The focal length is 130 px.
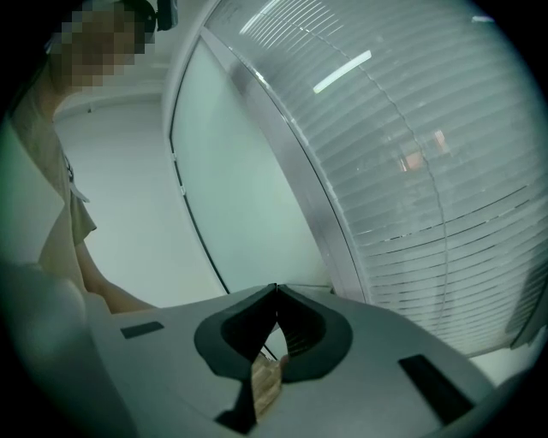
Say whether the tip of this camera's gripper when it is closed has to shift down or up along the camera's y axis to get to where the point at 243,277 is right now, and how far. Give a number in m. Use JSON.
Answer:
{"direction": "down", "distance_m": 0.226}

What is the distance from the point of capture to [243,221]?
424mm

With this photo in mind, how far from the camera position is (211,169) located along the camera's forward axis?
0.470m

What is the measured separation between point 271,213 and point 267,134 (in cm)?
18.2

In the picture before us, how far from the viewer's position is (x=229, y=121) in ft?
1.064

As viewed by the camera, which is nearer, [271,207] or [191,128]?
[271,207]

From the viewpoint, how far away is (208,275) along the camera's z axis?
93.3 cm

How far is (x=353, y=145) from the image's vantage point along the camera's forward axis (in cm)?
15.5

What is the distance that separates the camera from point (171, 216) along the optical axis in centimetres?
85.2

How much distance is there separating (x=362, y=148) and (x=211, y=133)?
0.506 metres

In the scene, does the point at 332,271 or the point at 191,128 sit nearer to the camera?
the point at 332,271

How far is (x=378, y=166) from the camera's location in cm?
14.3

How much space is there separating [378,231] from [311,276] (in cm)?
20.0

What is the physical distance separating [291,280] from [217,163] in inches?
18.64

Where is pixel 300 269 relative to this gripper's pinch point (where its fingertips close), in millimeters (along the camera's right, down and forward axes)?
(69, 80, 217)

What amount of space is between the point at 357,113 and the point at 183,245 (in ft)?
3.868

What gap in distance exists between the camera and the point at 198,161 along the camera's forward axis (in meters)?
0.544

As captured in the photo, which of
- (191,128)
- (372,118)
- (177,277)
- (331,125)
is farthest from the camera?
(177,277)

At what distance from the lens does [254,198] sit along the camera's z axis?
35.2 centimetres

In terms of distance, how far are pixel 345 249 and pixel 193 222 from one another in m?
0.976

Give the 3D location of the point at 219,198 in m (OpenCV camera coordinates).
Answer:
(-0.227, -0.085, 0.488)

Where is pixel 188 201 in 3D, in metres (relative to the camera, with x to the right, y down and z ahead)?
(-0.647, -0.132, 0.843)

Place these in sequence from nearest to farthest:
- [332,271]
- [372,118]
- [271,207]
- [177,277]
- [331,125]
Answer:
[372,118]
[331,125]
[332,271]
[271,207]
[177,277]

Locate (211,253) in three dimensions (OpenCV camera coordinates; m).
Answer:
(-0.456, 0.239, 0.829)

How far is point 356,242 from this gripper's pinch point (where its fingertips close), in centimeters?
16.1

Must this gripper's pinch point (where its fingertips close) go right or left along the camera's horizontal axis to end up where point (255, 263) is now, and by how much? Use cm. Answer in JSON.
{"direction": "left", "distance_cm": 7.0}

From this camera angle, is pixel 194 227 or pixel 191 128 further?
pixel 194 227
